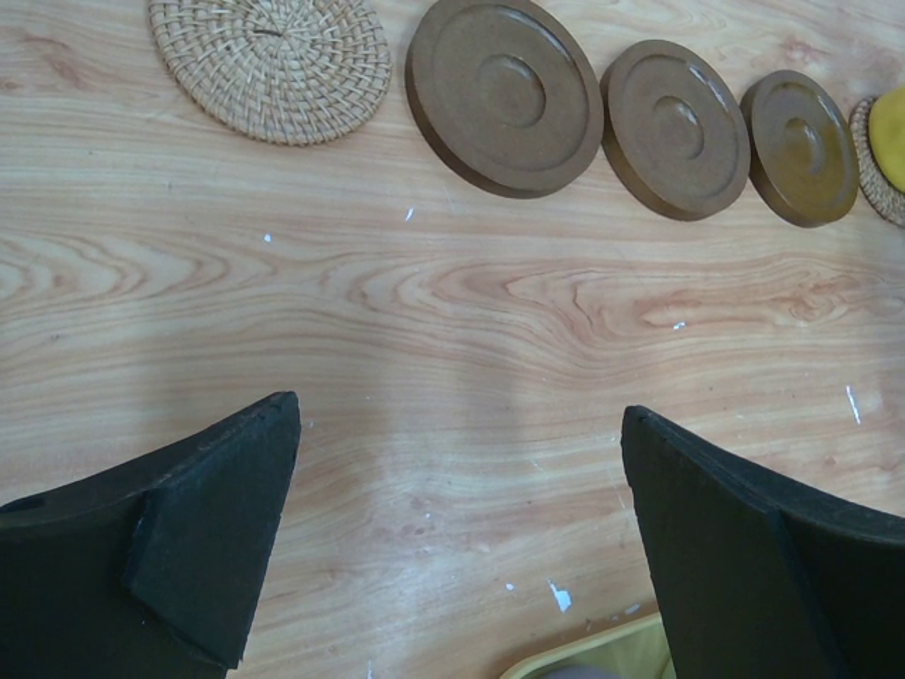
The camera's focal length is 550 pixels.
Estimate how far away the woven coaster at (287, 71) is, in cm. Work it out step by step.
Actual size ≈ 9.2 cm
Edges: (171, 72), (389, 72)
Apparent size = 389 − 171 = 218 px
Distance = focal length × actual size / apparent size = 550 × 9.2 / 218 = 23.2 cm
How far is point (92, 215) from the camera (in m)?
0.202
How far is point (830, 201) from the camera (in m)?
0.372
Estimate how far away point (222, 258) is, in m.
0.219
